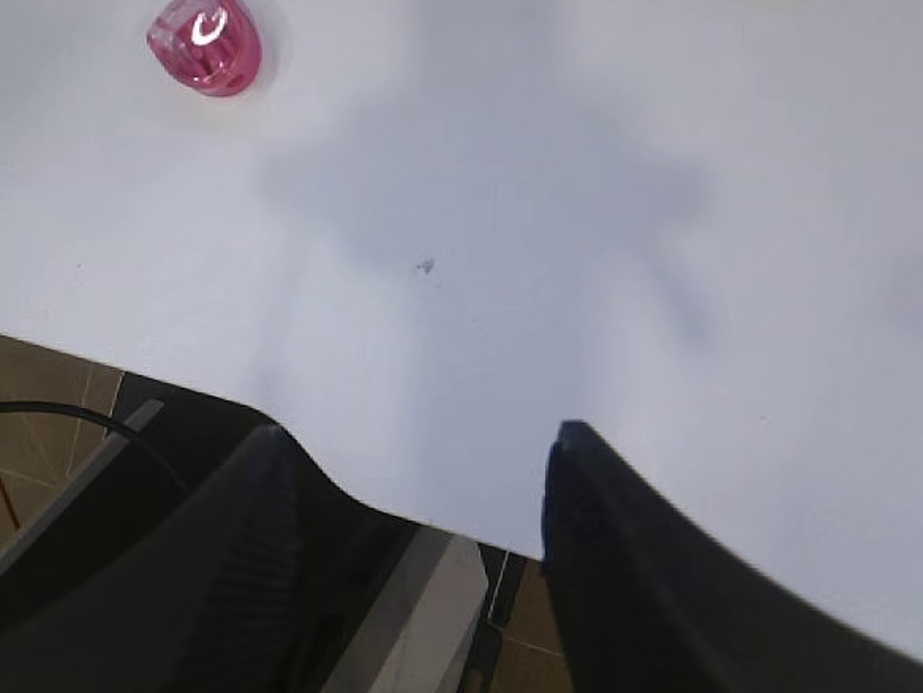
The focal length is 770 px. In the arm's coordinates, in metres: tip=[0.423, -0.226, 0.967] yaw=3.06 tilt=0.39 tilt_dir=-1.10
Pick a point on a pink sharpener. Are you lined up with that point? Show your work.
Pink sharpener: at (207, 37)
Where the gripper would land: (501, 303)
Offset right in the picture: about -0.112 m
Offset up in the picture: about 0.100 m
Picture right, in the arm's axes = (cos(yaw), sin(yaw)) = (cos(3.06), sin(3.06)) = (-0.997, 0.082)
Picture up, in the arm's axes = (-sin(yaw), cos(yaw)) = (-0.082, -0.997)
Move = offset right * picture right + offset up * picture up = -0.112 * (-0.997, 0.082) + 0.100 * (-0.082, -0.997) = (0.103, -0.109) m
Goal = tip + move = (0.423, -0.226) + (0.103, -0.109) = (0.526, -0.335) m
Distance to move = sqrt(0.103^2 + (-0.109)^2) = 0.150 m
Lined up (within 0.02 m)? 0.150 >= 0.02, so no
